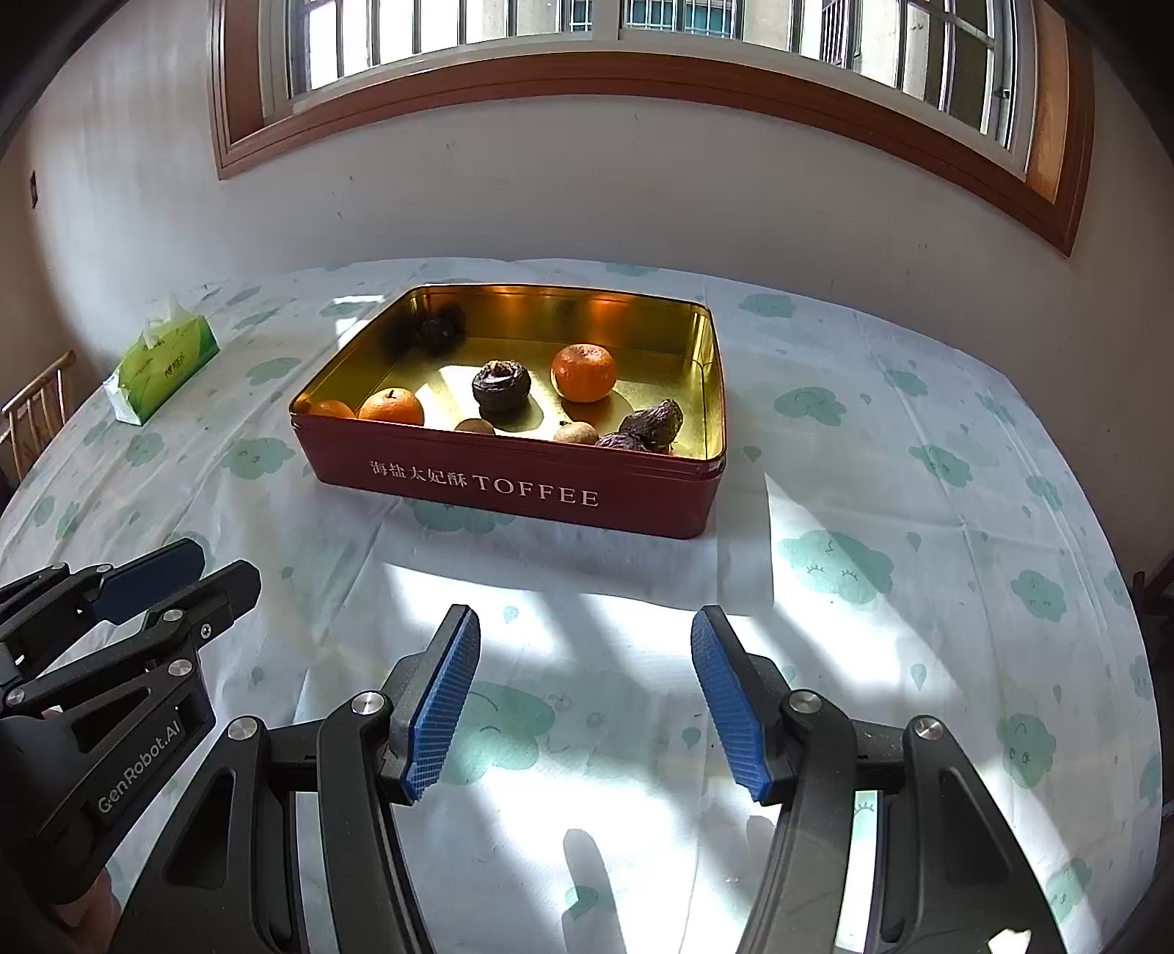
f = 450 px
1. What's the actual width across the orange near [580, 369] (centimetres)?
4.2cm or so.
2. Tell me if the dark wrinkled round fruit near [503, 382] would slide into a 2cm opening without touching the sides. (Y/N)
N
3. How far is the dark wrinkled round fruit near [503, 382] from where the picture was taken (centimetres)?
Roughly 27.1cm.
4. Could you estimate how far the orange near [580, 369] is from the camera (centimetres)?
The depth is 27.6cm.
